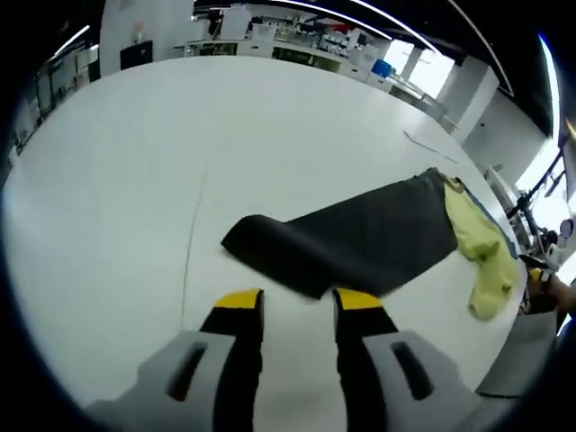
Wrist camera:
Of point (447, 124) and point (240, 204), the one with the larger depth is point (447, 124).
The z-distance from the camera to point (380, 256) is 172 mm.
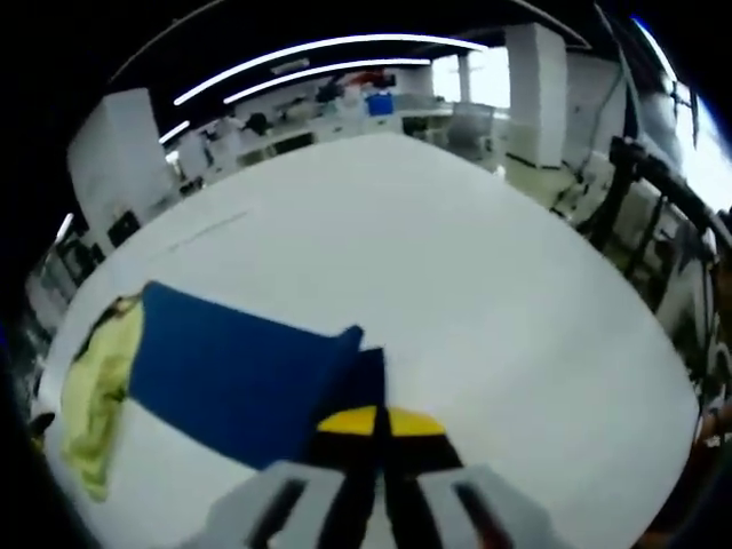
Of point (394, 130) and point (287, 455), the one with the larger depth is point (394, 130).
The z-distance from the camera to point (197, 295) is 225 mm.
